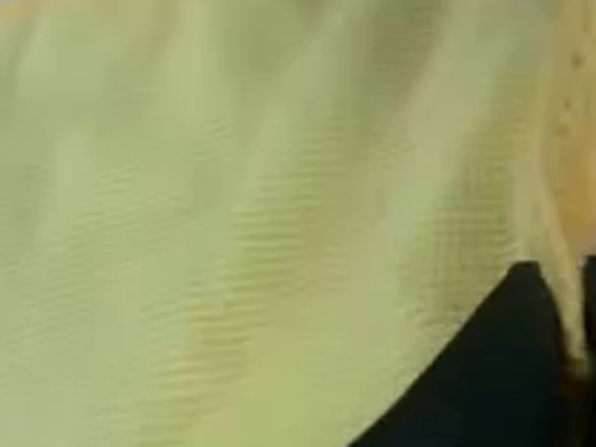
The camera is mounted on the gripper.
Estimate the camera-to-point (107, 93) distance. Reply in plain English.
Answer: Point (107, 93) has a depth from the camera of 20.0 centimetres.
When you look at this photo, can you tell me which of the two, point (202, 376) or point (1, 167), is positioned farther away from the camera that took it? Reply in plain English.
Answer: Seen from the camera, of point (202, 376) and point (1, 167) the further one is point (1, 167).
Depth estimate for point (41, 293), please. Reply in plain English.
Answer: Looking through the camera, point (41, 293) is about 18.2 centimetres away.
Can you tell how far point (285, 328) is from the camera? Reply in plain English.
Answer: The depth of point (285, 328) is 14.8 centimetres.
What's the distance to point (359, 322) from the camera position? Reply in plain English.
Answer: The range from the camera to point (359, 322) is 14.2 centimetres.
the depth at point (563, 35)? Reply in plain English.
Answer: The z-distance from the camera to point (563, 35) is 15.0 centimetres.
